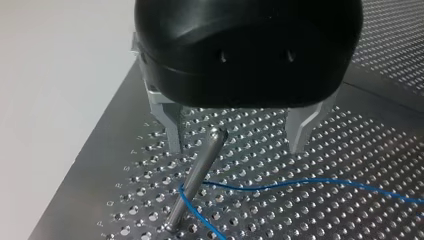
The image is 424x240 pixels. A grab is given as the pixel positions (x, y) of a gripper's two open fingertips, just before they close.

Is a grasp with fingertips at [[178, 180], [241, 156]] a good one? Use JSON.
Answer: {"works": true}

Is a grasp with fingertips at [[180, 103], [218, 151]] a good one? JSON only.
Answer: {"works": false, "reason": "finger_hits_object"}

